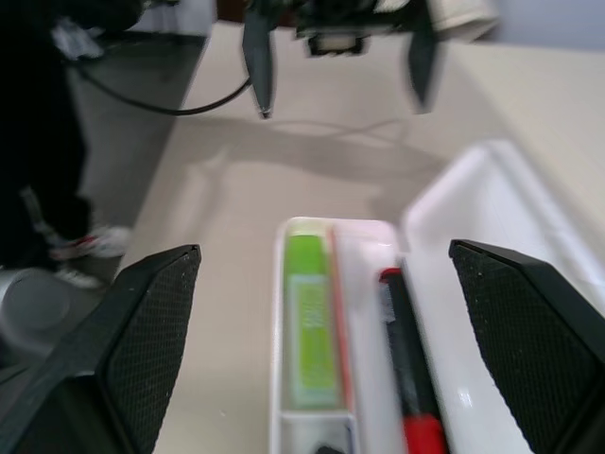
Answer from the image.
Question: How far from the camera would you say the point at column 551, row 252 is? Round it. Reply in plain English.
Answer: The distance from the camera to the point at column 551, row 252 is 0.16 m.

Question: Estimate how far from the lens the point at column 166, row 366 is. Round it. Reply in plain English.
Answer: The depth at the point at column 166, row 366 is 0.07 m.

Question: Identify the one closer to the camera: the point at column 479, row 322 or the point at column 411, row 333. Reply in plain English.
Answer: Looking at the point at column 479, row 322 and the point at column 411, row 333, what sits nearer the lens is the point at column 479, row 322.

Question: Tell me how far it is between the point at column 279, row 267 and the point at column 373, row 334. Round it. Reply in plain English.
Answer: The estimated distance from the point at column 373, row 334 to the point at column 279, row 267 is 0.08 m.

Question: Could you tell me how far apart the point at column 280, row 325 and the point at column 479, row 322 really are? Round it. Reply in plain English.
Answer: The real-world distance between the point at column 280, row 325 and the point at column 479, row 322 is approximately 0.16 m.

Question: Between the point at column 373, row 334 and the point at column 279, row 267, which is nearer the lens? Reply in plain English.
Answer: Of the point at column 279, row 267 and the point at column 373, row 334, nearest the camera position is the point at column 373, row 334.

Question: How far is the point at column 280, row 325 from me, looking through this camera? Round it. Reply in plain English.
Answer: The z-distance from the camera to the point at column 280, row 325 is 0.23 m.

